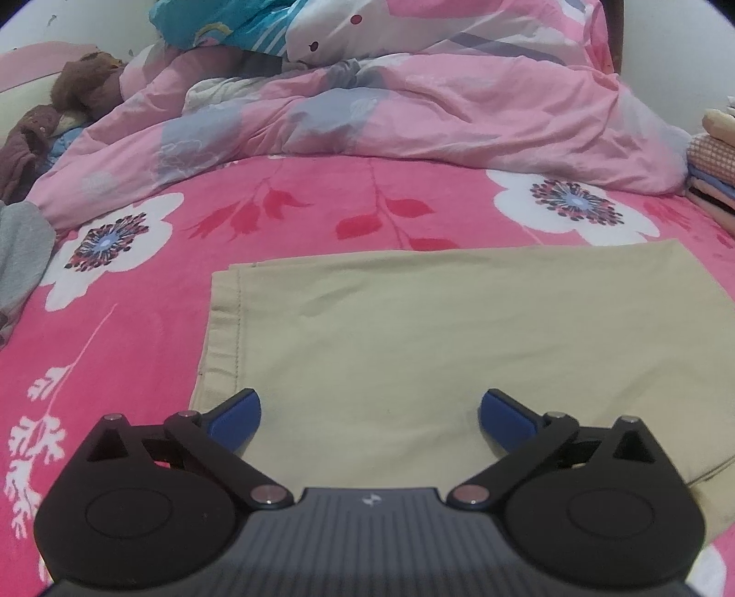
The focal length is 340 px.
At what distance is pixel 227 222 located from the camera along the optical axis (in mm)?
345

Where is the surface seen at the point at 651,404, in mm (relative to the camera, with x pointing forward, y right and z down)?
(140, 159, 50)

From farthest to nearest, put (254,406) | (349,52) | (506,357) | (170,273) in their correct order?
(349,52) → (170,273) → (506,357) → (254,406)

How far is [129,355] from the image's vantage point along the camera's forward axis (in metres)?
0.20

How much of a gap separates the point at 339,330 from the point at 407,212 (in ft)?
0.66

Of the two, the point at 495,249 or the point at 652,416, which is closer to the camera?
the point at 652,416

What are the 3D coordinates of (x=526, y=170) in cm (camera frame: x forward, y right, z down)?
(41.7, 22.0, -20.4)

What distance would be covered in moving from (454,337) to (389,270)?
62mm

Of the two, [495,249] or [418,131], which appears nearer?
[495,249]

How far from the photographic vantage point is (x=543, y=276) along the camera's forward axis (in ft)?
0.71

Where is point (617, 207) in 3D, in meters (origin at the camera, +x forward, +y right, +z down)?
(0.364, 0.340, -0.148)

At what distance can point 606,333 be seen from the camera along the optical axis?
7.04 inches

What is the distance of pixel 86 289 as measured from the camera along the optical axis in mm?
264

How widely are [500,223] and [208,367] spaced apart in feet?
0.97

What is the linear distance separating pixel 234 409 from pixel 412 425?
7.6 centimetres

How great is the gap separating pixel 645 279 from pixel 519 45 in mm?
514

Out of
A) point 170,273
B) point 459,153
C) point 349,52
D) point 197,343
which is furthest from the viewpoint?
point 349,52

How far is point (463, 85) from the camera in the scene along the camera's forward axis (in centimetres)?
45.5

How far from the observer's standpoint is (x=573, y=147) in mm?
406

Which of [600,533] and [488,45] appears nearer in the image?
[600,533]

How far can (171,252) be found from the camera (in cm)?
30.5

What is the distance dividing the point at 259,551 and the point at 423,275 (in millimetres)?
186

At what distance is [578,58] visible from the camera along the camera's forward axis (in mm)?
433
